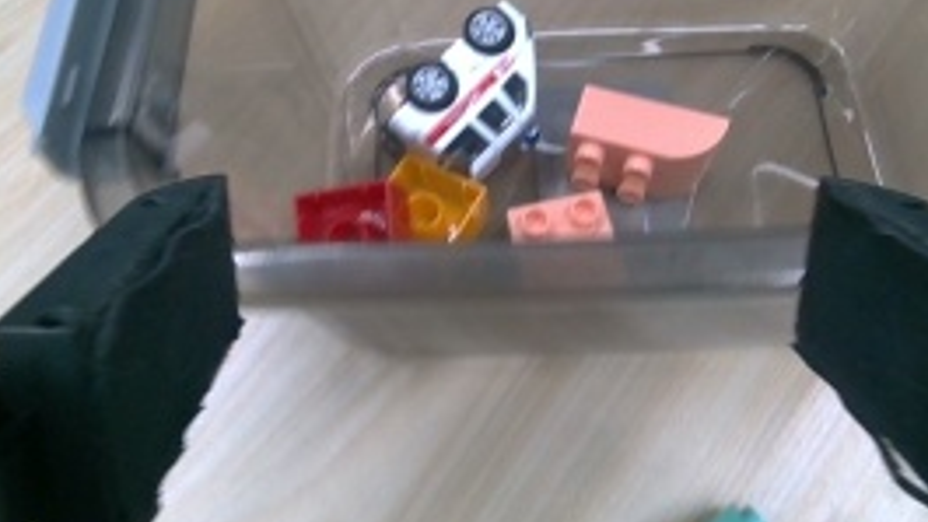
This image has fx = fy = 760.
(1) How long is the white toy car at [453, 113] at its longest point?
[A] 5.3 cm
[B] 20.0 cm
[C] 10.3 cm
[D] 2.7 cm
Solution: A
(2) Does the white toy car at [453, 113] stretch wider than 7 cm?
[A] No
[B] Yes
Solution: A
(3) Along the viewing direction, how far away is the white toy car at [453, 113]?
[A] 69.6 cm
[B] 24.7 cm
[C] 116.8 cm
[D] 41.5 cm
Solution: B
